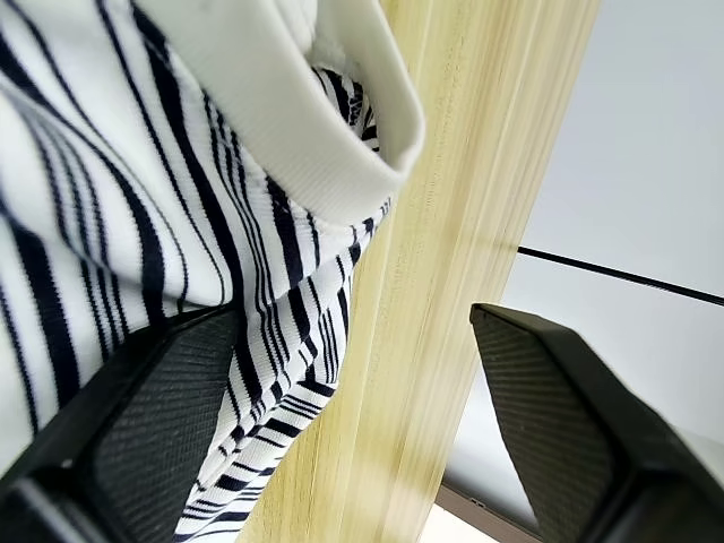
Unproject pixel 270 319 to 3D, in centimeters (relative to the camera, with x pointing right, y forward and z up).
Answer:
(-2.8, 10.4, -0.9)

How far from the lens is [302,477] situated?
0.173 metres

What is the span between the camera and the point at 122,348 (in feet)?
0.227

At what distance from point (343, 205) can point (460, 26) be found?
0.126 metres

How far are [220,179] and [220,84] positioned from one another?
1.9cm

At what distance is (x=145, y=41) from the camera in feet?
0.189

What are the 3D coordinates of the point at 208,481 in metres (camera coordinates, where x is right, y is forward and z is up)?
(-0.047, 0.106, -0.058)

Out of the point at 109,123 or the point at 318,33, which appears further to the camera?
the point at 318,33

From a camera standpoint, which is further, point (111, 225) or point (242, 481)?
point (242, 481)

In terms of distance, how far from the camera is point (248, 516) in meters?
0.140

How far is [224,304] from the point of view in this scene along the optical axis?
3.49 inches

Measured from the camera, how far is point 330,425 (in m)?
0.182

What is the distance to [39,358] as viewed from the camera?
0.061m

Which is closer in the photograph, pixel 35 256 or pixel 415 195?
pixel 35 256

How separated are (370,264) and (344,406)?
3.23 inches

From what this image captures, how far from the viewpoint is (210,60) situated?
6.6cm

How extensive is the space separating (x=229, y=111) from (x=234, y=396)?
0.074 meters
